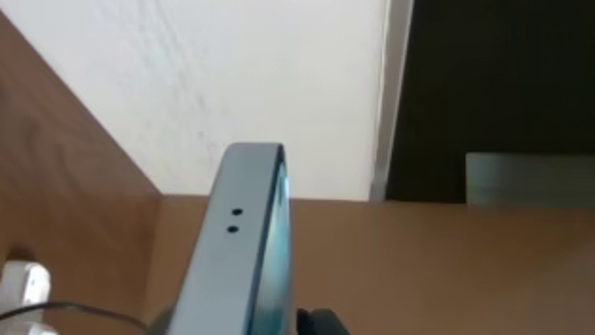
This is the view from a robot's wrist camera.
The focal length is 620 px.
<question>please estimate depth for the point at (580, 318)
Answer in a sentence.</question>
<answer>The distance between the lens and the point at (580, 318) is 91.1 cm.</answer>
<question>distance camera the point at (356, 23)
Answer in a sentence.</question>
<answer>The camera is separated from the point at (356, 23) by 54.4 cm.</answer>
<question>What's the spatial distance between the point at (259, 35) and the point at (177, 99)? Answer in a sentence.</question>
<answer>In the real scene, the point at (259, 35) and the point at (177, 99) are separated by 18.6 cm, point to point.</answer>
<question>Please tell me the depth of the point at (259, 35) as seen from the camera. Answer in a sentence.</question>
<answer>The picture puts the point at (259, 35) at a depth of 56.8 cm.</answer>
